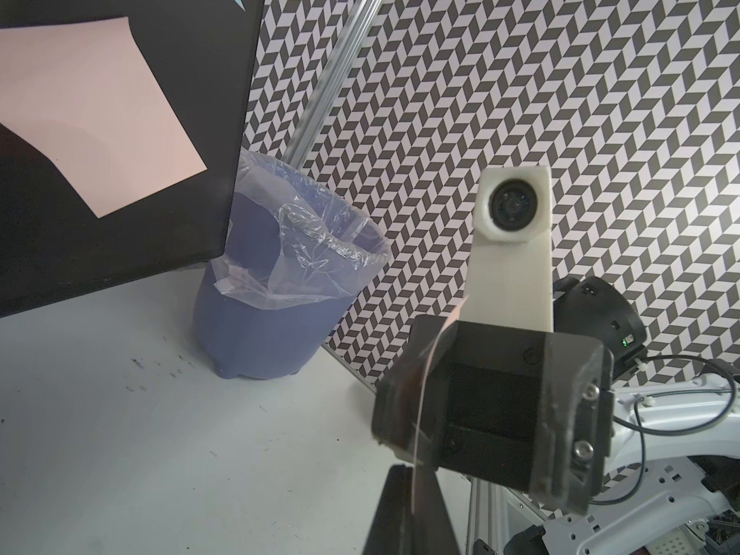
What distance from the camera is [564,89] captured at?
0.548 meters

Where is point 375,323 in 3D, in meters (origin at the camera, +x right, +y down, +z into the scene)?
(0.018, 0.109, 0.749)

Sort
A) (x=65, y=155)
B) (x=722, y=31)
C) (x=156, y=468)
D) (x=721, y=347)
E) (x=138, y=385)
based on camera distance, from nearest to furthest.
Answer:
(x=65, y=155) < (x=156, y=468) < (x=138, y=385) < (x=722, y=31) < (x=721, y=347)

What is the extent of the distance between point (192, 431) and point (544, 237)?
441mm

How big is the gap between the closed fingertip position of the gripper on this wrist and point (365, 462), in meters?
0.477

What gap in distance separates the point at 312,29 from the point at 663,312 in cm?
82.4

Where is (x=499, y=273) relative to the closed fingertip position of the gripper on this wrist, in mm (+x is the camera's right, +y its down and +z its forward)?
(58, -57, 57)

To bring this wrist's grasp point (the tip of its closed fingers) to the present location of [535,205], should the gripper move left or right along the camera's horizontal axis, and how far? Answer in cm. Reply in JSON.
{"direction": "right", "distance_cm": 7.3}

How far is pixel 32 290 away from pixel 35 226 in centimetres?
3.6

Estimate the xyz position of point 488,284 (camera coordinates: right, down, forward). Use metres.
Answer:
(0.059, 0.004, 0.150)

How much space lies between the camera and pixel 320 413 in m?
0.535

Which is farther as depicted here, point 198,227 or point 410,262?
point 410,262

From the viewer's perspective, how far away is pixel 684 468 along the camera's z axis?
306 millimetres

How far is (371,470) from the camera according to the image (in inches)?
19.65

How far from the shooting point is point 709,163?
0.494 meters

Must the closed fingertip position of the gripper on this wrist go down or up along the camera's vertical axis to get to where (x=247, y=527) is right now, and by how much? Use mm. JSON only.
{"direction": "down", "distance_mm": 207}

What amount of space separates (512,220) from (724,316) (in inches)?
26.93

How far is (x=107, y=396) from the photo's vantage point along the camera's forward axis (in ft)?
1.235

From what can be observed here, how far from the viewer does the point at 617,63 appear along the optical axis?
51.5 cm

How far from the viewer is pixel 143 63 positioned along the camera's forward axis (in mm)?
193

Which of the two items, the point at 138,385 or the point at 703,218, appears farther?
the point at 703,218

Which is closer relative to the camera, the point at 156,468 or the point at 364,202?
the point at 156,468

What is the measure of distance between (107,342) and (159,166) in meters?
0.348

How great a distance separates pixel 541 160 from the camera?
1.892 feet

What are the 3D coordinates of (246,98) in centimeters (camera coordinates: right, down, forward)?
(-10.2, -14.0, 27.7)

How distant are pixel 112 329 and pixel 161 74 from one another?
1.243ft

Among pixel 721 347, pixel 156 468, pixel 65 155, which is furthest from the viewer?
pixel 721 347
